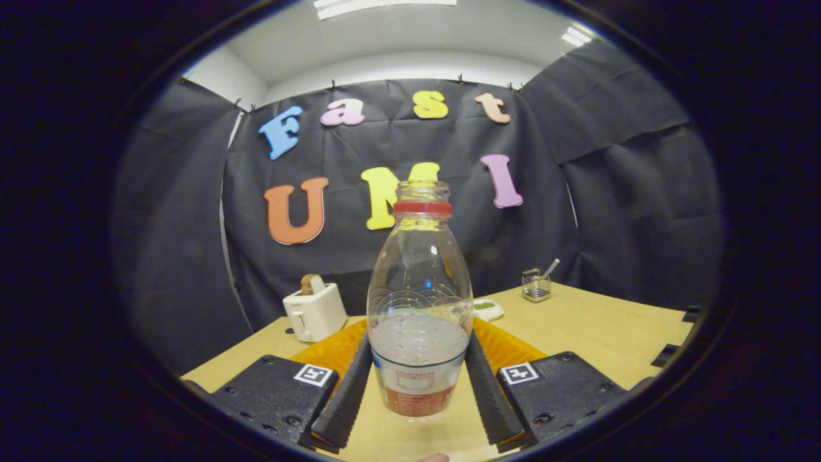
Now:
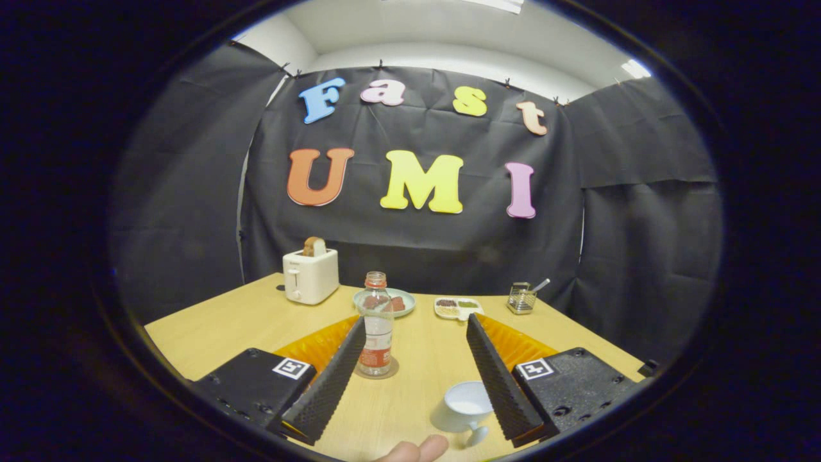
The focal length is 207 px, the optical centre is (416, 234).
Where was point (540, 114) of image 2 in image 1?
[499, 103]
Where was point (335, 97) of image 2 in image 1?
[295, 127]
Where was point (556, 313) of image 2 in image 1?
[574, 290]
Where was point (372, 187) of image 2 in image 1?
[355, 211]
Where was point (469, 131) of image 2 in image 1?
[437, 135]
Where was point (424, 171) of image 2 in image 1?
[403, 183]
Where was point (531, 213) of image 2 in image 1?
[518, 200]
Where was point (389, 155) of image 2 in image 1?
[363, 175]
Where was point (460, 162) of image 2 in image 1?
[436, 166]
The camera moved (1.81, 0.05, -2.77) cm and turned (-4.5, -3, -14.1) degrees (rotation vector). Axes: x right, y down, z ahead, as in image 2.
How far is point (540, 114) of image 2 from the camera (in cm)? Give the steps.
In image 1: (499, 103)
Lens distortion: too large to triangulate
Estimated depth ≈ 84.7 cm
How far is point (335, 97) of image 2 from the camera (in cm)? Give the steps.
In image 1: (295, 127)
Lens distortion: too large to triangulate
Estimated depth ≈ 79.3 cm
